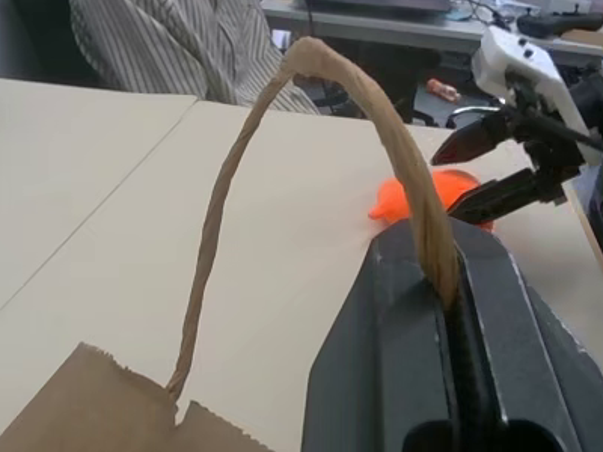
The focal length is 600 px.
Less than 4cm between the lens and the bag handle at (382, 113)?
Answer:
no
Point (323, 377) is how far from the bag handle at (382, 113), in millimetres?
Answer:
About 34mm apart.
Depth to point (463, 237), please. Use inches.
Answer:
It's roughly 3.1in from the lens.
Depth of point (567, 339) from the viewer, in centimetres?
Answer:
The depth is 6.5cm.
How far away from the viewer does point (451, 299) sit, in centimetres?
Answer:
Approximately 7.0cm.
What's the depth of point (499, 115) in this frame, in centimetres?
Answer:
It's roughly 38.4cm from the lens.
